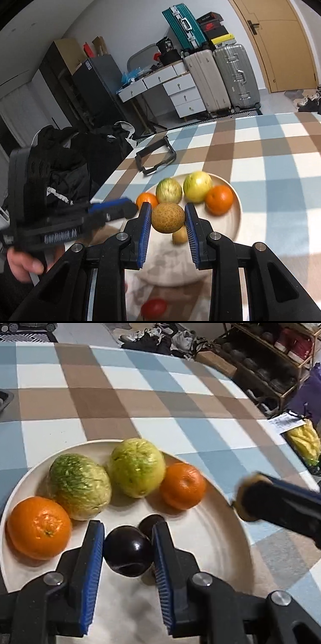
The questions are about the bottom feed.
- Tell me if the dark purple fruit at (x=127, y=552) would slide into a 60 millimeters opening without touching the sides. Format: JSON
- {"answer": true}
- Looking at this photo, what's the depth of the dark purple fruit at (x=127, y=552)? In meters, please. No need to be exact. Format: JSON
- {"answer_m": 0.11}
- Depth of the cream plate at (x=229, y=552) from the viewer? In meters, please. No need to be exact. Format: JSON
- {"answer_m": 0.21}
